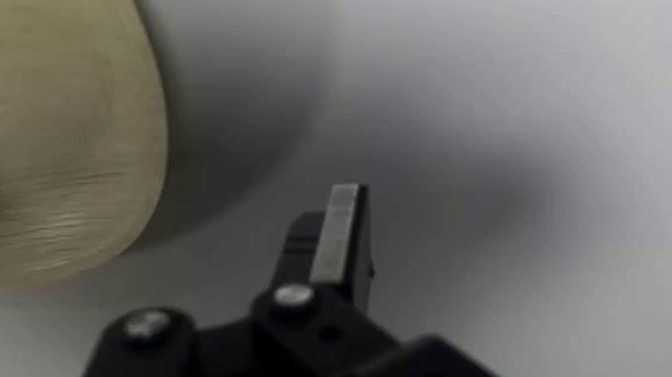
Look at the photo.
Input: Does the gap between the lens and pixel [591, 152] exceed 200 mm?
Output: Yes.
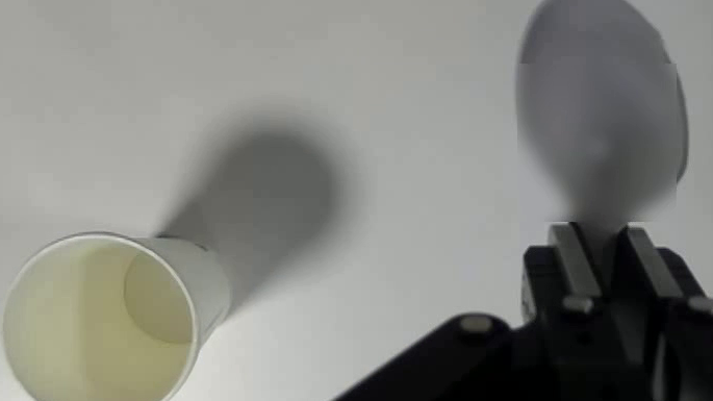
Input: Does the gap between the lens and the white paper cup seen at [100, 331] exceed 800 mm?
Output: No.
